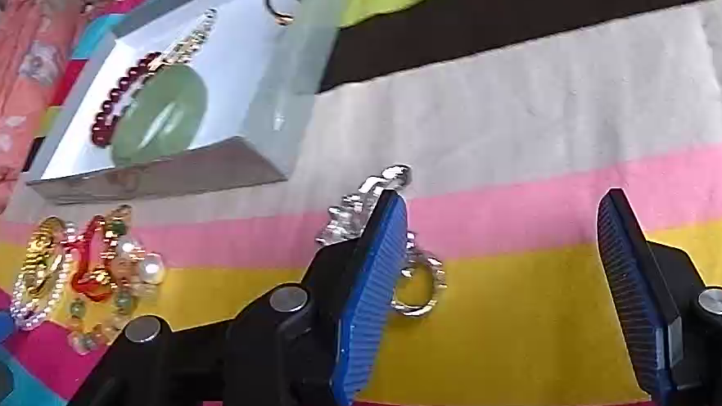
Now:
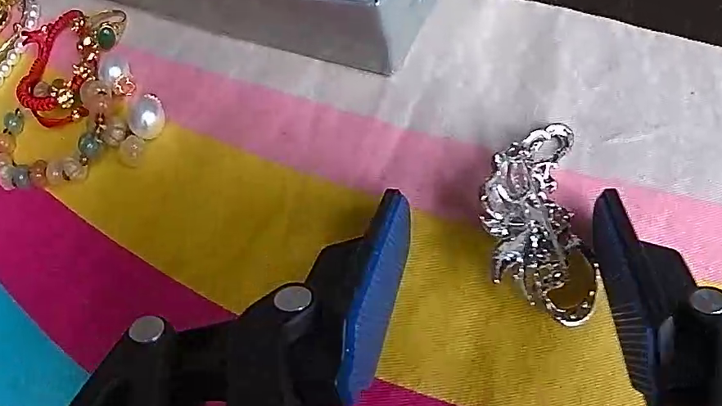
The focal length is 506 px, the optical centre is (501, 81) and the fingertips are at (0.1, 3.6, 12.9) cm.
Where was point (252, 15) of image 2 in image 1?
[199, 172]
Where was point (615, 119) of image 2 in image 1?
[442, 145]
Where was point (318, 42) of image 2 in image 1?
[239, 174]
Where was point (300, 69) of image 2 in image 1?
[236, 199]
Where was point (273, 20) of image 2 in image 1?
[210, 170]
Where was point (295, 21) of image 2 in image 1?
[222, 164]
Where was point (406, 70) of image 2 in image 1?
[298, 171]
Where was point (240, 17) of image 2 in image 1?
[193, 177]
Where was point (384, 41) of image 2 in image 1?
[264, 158]
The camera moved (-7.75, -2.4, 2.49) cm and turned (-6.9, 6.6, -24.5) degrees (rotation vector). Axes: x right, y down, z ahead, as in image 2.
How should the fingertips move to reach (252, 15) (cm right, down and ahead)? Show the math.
Match in image 1: (199, 172)
Lens distortion: too large to triangulate
Depth ≈ 15.0 cm
Right of the camera ≈ -8.1 cm
Down from the camera ≈ -2.1 cm
Offset = (right, down, depth) - fingertips = (-8.1, -2.1, 15.0) - (0.1, 3.6, 12.9) = (-8.2, -5.7, 2.1) cm
Would closing now pinch that exact spot? no
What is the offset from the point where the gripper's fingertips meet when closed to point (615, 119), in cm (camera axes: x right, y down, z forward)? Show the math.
Match in image 1: (442, 145)
Lens distortion: small
Without the rotation = (442, 145) rotated by (6.9, -6.6, 24.5) degrees = (375, 43)
Parallax in x = 375 - 615 = -240 px
Pixels from centre = 375 - 501 = -126 px
Depth = (focal length × move right - pixels from centre × move ahead) / parallax = (506 × (-7.75) - (-126) × 2.49) / (-240) = (-3921.5 - (-313.74)) / (-240) = -3607.76 / (-240) = 15.0 cm
Right of the camera = (x - centre x) × depth / focal length = (615 - 501) × 15.0 / 506 = 3.4 cm
Down from the camera = (y - centre y) × depth / focal length = (119 - 81) × 15.0 / 506 = 1.1 cm
Offset = (right, down, depth) - fingertips = (3.4, 1.1, 15.0) - (0.1, 3.6, 12.9) = (3.3, -2.5, 2.1) cm
Would closing now pinch that exact spot? no
